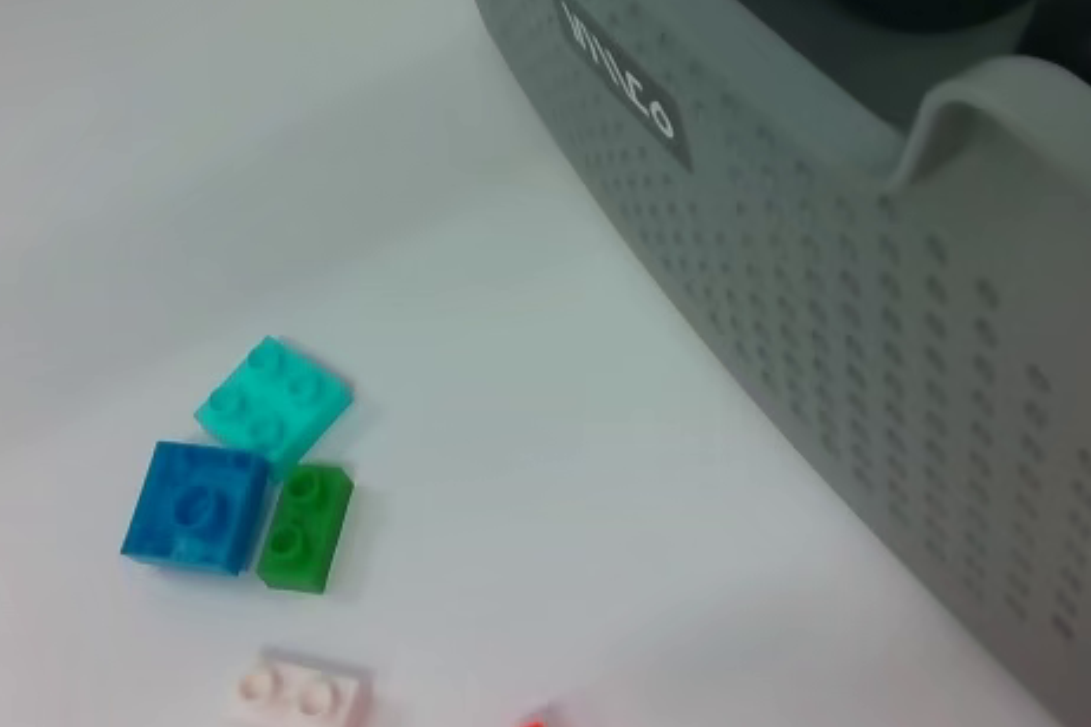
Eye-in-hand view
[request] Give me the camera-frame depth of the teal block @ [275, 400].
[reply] 0.390 m
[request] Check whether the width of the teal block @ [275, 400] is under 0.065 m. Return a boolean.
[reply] true
